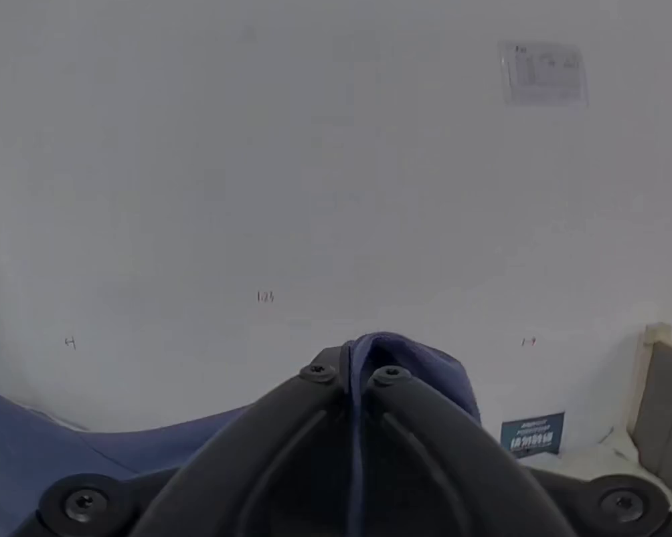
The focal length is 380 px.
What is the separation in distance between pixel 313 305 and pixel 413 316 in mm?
223

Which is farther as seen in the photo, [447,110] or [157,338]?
[157,338]

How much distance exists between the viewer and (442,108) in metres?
0.756

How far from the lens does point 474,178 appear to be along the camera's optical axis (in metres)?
0.775

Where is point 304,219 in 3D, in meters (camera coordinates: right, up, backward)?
(-0.069, 0.106, -0.828)

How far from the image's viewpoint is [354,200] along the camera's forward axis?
0.810m

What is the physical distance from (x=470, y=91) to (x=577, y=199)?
36.0cm

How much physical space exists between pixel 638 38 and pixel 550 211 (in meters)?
0.566

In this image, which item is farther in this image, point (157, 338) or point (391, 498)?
point (157, 338)

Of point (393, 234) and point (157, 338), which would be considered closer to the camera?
point (393, 234)

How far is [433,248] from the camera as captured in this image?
80.9 cm

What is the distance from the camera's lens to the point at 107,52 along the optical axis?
0.815 metres

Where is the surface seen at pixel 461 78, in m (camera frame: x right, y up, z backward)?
(0.281, 0.415, -0.739)

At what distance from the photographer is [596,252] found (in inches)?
30.28

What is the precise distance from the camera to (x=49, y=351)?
989 millimetres

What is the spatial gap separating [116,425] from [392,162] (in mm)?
1085

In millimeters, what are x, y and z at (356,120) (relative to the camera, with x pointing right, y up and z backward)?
(43, 321, -780)

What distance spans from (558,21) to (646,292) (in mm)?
730

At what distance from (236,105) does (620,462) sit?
1.286 meters

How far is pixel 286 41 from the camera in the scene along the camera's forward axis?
0.764 meters

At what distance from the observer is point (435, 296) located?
2.709ft
